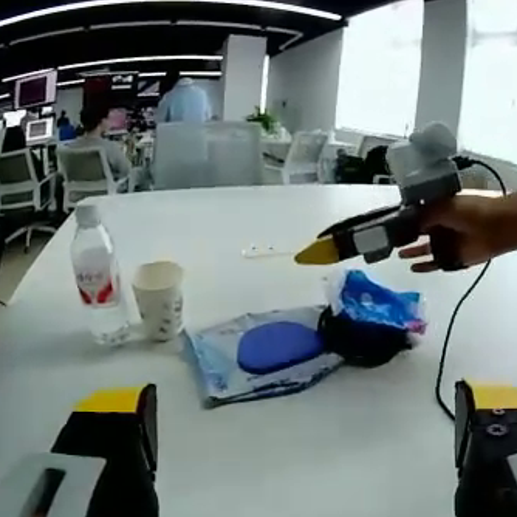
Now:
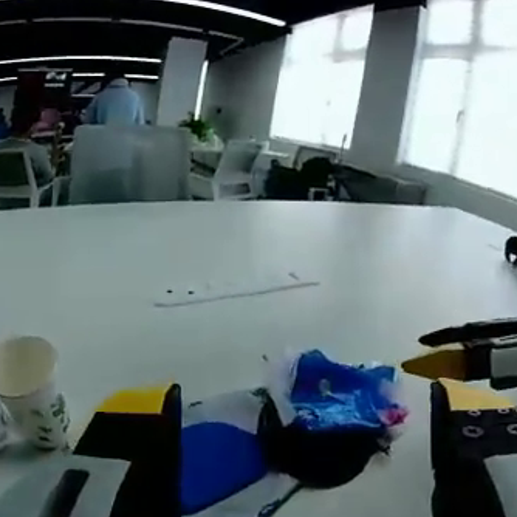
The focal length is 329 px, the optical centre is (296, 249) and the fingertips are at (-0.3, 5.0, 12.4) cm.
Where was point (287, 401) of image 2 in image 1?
[338, 300]
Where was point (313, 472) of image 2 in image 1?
[355, 353]
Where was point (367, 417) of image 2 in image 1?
[396, 321]
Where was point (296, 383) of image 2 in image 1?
[345, 290]
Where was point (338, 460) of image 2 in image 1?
[373, 348]
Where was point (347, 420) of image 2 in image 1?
[381, 321]
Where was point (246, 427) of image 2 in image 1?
[310, 326]
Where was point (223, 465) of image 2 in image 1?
[290, 346]
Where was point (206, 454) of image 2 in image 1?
[279, 339]
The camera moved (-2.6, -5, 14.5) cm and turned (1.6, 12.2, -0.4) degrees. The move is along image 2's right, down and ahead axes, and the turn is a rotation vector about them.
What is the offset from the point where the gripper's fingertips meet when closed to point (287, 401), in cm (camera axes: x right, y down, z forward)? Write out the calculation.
In image 1: (338, 300)
Lens distortion: too large to triangulate
Estimated depth: about 24.3 cm
Right of the camera: about -0.7 cm
Down from the camera: about 12.2 cm
From the fingertips = (right, down, depth) - fingertips = (-0.7, 12.2, 24.3) - (-0.3, 5.0, 12.4) = (-0.4, 7.2, 11.9) cm
Between the fingers? no
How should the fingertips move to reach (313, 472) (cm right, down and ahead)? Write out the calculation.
In image 1: (355, 353)
Lens distortion: too large to triangulate
Estimated depth: about 22.5 cm
Right of the camera: about 1.4 cm
Down from the camera: about 18.4 cm
From the fingertips = (right, down, depth) - fingertips = (1.4, 18.4, 22.5) - (-0.3, 5.0, 12.4) = (1.7, 13.4, 10.1) cm
Between the fingers? no
